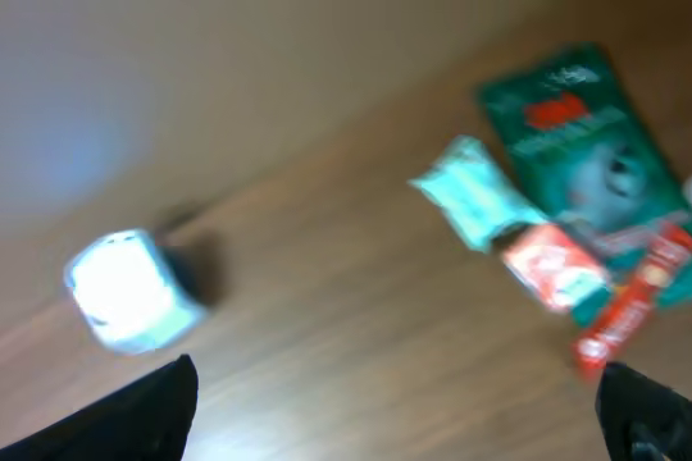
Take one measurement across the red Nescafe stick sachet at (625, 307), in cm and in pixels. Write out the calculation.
Physical size ≈ 15.6 cm
Endpoints: (579, 365), (685, 232)
Size in pixels = √((685 - 579)² + (365 - 232)²) = 170 px
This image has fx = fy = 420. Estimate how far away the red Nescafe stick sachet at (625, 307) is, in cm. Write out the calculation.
Distance from the camera = focal length × physical size / size in pixels = 420 × 15.6 / 170 = 38.5 cm
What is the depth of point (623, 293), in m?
0.367
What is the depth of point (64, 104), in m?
0.377
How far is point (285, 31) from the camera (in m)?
0.408
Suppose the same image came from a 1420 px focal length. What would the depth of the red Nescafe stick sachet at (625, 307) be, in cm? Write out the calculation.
Distance from the camera = focal length × physical size / size in pixels = 1420 × 15.6 / 170 = 130.3 cm
